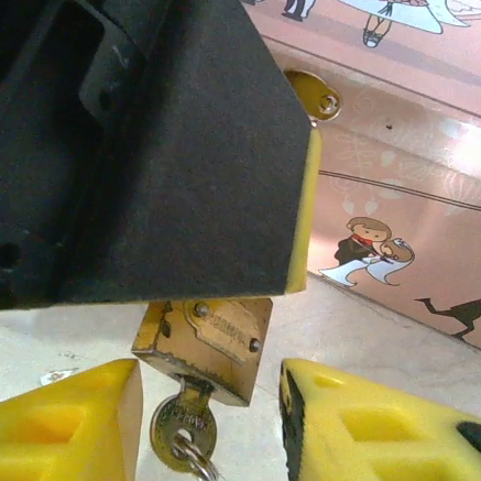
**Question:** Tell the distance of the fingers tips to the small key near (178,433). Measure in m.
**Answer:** About 0.012m.

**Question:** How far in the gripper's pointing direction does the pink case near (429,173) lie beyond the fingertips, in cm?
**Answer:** About 5.1cm.

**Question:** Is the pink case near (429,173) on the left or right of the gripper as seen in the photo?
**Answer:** Right.

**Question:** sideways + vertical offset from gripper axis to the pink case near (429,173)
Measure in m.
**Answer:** Right 0.064m and up 0.029m.

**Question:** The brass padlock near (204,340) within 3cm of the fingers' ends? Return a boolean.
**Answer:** True

